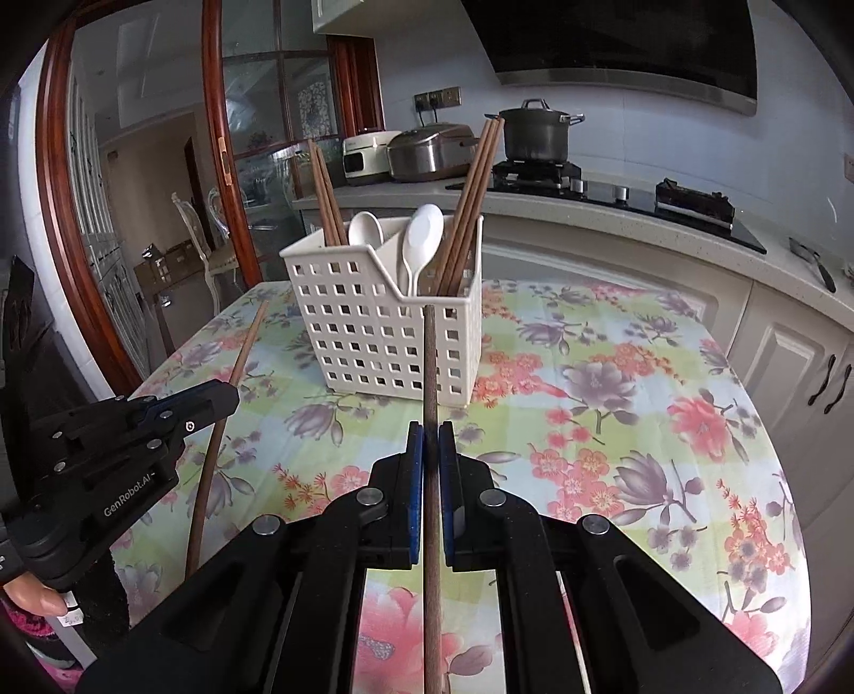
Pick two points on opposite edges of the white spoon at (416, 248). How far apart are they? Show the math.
True span ≈ 2.7 cm
Edges: (403, 243), (434, 255)
Span in the image = √((434 - 403)² + (255 - 243)²) = 33 px
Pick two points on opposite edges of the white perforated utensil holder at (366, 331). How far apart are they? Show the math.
True span ≈ 16.1 cm
Edges: (379, 394), (381, 219)
Span in the image = √((381 - 379)² + (394 - 219)²) = 175 px
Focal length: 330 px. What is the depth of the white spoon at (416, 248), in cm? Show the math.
Depth = focal length · true span / span in the image = 330 · 2.7 / 33 = 27.0 cm
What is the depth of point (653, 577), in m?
0.046
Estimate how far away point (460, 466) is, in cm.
9.7
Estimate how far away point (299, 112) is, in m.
1.190
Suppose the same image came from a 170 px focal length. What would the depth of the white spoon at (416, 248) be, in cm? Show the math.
Depth = focal length · true span / span in the image = 170 · 2.7 / 33 = 13.9 cm
